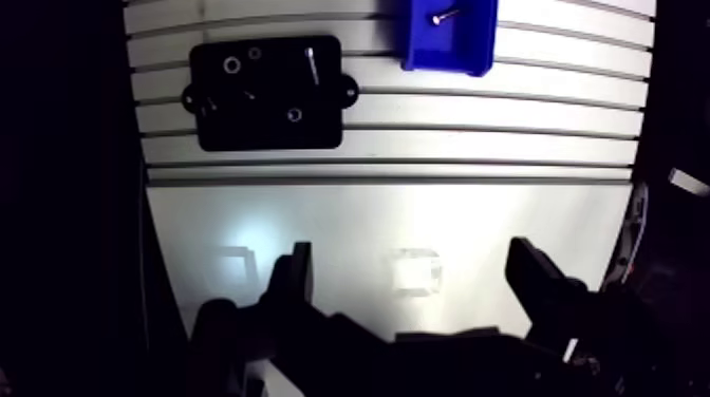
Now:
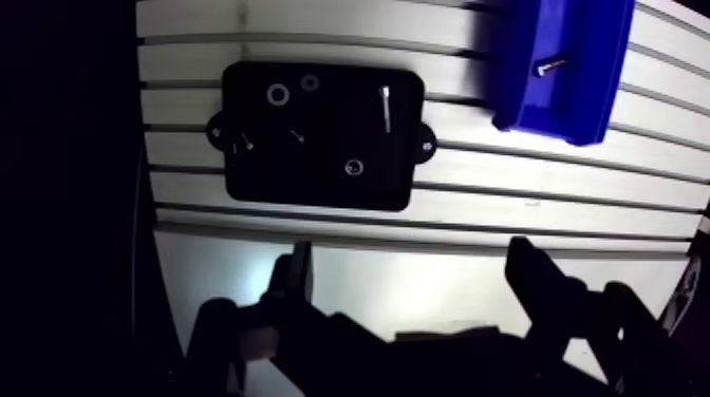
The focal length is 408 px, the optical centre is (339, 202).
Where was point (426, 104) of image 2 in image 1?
[345, 59]
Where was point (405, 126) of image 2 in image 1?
[330, 78]
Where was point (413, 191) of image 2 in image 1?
[344, 131]
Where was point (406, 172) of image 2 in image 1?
[336, 115]
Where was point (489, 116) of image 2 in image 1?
[398, 63]
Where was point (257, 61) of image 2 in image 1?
[214, 42]
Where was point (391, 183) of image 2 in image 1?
[325, 125]
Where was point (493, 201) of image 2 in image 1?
[416, 134]
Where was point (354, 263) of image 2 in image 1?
[306, 197]
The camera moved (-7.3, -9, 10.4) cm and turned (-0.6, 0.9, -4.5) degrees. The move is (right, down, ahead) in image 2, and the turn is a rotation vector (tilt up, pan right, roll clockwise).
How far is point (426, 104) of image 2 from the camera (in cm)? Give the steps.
Match in image 1: (345, 59)
Lens distortion: small
With the camera's turn undone = (345, 59) rotated by (0.6, -0.9, 4.5) degrees = (350, 55)
Shift in x = 350 - 426 = -76 px
Pixels from centre = 350 - 339 = 11 px
Depth = (focal length * move right - pixels from centre * move ahead) / shift = (408 * (-7.3) - 11 * 10.4) / (-76) = (-2978.4 - 114.4) / (-76) = -3092.8 / (-76) = 40.7 cm
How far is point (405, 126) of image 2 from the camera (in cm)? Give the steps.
Match in image 1: (330, 78)
Lens distortion: small
With the camera's turn undone = (330, 78) rotated by (0.6, -0.9, 4.5) degrees = (334, 73)
Shift in x = 334 - 405 = -71 px
Pixels from centre = 334 - 339 = -5 px
Depth = (focal length * move right - pixels from centre * move ahead) / shift = (408 * (-7.3) - (-5) * 10.4) / (-71) = (-2978.4 - (-52)) / (-71) = -2926.4 / (-71) = 41.2 cm
